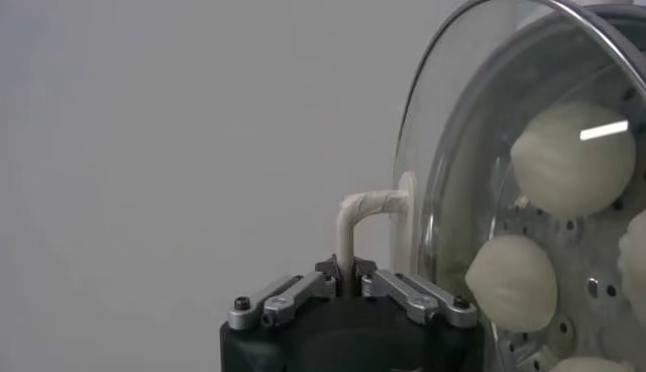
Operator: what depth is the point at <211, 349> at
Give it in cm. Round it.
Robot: 48 cm
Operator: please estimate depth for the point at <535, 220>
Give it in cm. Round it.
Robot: 28 cm
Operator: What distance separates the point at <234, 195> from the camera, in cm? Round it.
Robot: 52 cm
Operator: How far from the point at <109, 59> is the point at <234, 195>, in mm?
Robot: 296 mm
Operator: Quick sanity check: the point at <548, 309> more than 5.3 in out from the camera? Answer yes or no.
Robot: Yes
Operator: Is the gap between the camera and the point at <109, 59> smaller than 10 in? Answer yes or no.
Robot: No
